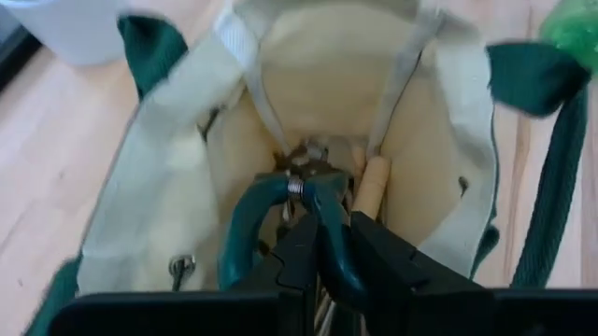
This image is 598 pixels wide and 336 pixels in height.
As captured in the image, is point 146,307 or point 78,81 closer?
point 146,307

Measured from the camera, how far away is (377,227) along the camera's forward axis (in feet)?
0.299

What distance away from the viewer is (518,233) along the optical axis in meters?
0.213

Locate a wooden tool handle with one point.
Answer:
[374, 182]

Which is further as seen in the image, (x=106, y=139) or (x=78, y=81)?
(x=78, y=81)

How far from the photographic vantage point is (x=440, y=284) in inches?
2.32

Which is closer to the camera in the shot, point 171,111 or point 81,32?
point 171,111

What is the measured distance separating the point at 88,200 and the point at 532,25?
430 mm

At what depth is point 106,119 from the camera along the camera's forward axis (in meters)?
0.282

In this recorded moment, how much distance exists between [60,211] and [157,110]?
0.676ft

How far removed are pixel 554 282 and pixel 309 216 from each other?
20.1 centimetres

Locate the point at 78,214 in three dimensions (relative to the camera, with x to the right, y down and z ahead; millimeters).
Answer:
(-182, 35, 246)

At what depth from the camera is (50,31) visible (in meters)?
0.275

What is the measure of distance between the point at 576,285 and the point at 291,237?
0.224 meters

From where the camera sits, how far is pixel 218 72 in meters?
0.124

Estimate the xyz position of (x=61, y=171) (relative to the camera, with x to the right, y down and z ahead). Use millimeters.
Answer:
(-211, 0, 263)

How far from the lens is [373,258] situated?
76 millimetres

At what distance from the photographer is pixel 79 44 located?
0.291 metres
